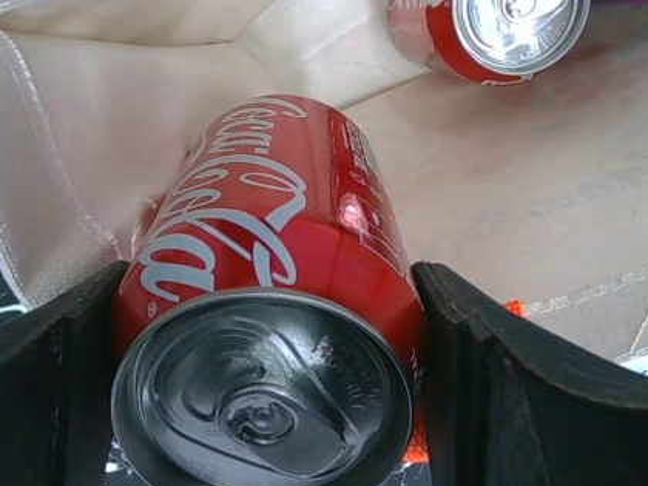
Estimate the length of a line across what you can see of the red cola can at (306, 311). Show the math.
Physical span ≈ 5.8 cm
Endpoints: (113, 308), (421, 313)
Apparent span = sqrt((421 - 113)^2 + (313 - 308)^2) = 308 px
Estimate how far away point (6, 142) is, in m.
0.13
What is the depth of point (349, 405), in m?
0.11
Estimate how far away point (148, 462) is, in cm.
10.9
